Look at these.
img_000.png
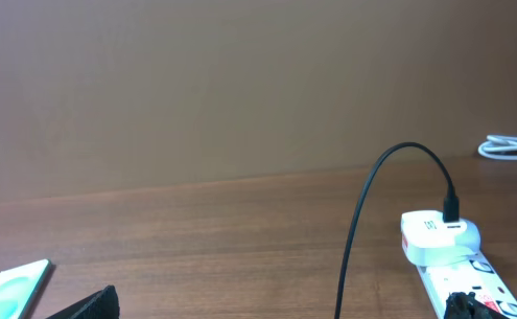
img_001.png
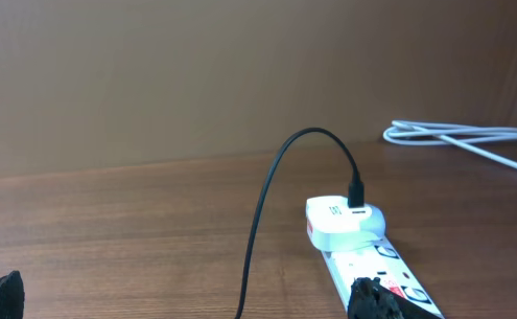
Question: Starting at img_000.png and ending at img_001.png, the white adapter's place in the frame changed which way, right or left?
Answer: left

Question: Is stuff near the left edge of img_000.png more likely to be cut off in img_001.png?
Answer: yes

